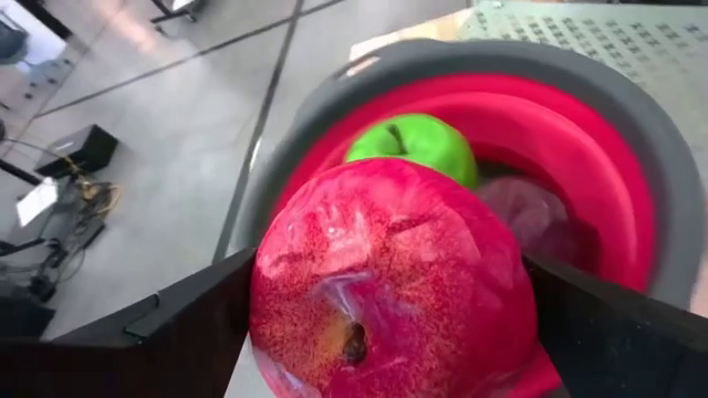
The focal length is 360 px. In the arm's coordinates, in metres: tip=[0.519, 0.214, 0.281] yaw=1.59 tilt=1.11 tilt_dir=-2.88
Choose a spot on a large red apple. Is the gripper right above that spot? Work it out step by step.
Large red apple: at (394, 307)
Spot straight below the gripper: (390, 264)
Error right in the picture ≈ 0.009 m
Error up in the picture ≈ -0.026 m
Picture right, in the arm's axes = (cos(yaw), sin(yaw)) = (cos(1.59), sin(1.59)) = (-0.019, 1.000)
Picture up, in the arm's axes = (-sin(yaw), cos(yaw)) = (-1.000, -0.019)
Move = error right × picture right + error up × picture up = 0.009 × (-0.019, 1.000) + (-0.026) × (-1.000, -0.019) = (0.026, 0.009) m
Target = tip + move = (0.519, 0.214) + (0.026, 0.009) = (0.545, 0.223) m
Distance to move = √(0.026² + 0.009²) = 0.028 m
Lined up (within 0.02 m)? 0.028 ≥ 0.02, so no
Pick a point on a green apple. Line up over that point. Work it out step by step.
Green apple: at (414, 137)
Spot straight below the gripper: (390, 264)
Error right in the picture ≈ 0.007 m
Error up in the picture ≈ 0.095 m
Picture right, in the arm's axes = (cos(yaw), sin(yaw)) = (cos(1.59), sin(1.59)) = (-0.019, 1.000)
Picture up, in the arm's axes = (-sin(yaw), cos(yaw)) = (-1.000, -0.019)
Move = error right × picture right + error up × picture up = 0.007 × (-0.019, 1.000) + 0.095 × (-1.000, -0.019) = (-0.095, 0.005) m
Target = tip + move = (0.519, 0.214) + (-0.095, 0.005) = (0.424, 0.219) m
Distance to move = √((-0.095)² + 0.005²) = 0.095 m
Lined up already (within 0.02 m)? 0.095 ≥ 0.02, so no
